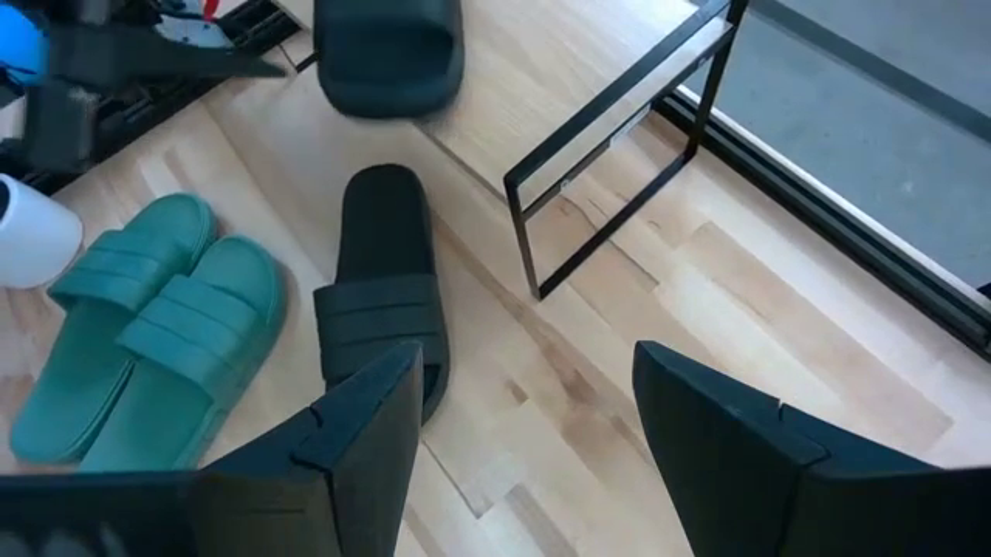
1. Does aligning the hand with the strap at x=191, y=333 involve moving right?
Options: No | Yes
No
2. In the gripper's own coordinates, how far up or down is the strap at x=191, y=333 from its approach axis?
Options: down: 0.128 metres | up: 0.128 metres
down: 0.128 metres
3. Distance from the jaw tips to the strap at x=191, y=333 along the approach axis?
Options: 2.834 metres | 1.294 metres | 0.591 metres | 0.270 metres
0.270 metres
